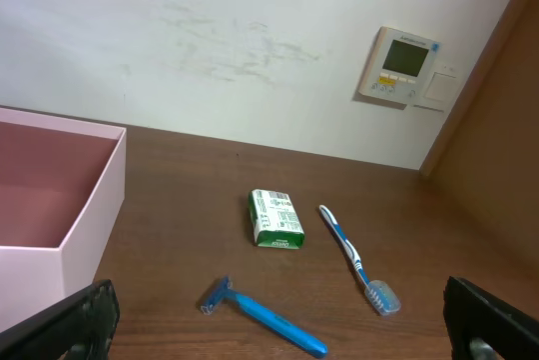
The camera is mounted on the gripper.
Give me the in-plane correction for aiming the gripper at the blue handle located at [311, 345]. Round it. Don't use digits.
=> Three centimetres right / seventeen centimetres down
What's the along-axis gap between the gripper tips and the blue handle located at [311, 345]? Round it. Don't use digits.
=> Twelve centimetres
